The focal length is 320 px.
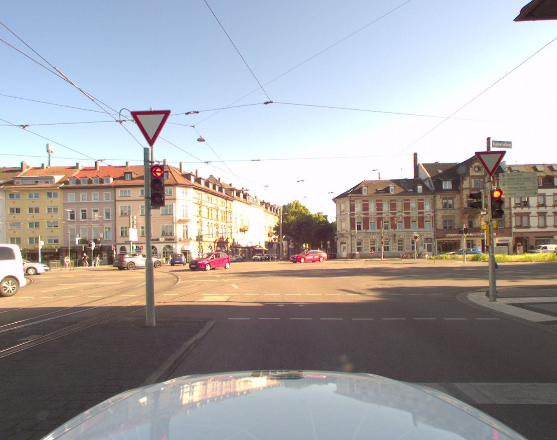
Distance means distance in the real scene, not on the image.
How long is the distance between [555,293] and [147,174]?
39.1 feet

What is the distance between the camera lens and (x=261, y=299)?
30.6 feet

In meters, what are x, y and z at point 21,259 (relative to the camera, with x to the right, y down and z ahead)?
(-9.51, 1.47, 11.48)

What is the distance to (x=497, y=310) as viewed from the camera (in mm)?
7753

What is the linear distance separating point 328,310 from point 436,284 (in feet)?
24.9

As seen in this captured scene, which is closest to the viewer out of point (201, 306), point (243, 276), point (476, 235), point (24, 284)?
point (201, 306)

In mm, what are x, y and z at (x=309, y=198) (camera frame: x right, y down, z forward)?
(2324, -1523, 24284)

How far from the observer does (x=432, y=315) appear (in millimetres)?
7278

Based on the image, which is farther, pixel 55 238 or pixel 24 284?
pixel 55 238

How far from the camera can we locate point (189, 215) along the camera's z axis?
59.2 metres

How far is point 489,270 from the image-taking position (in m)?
19.9

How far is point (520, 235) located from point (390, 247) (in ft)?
75.8

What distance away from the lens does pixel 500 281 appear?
1388 centimetres

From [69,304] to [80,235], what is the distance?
189 ft

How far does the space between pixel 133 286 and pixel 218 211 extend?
2249 inches

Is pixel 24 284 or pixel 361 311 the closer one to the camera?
pixel 361 311

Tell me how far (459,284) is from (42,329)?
560 inches

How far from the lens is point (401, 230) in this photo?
189 feet

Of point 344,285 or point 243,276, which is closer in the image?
point 344,285

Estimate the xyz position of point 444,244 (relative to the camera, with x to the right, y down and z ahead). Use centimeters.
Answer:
(3102, 465, 5973)

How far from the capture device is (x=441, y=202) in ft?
191

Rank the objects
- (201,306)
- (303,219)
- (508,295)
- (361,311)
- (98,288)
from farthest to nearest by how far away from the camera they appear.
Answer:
(303,219)
(98,288)
(508,295)
(201,306)
(361,311)

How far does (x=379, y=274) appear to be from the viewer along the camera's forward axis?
18.1 metres
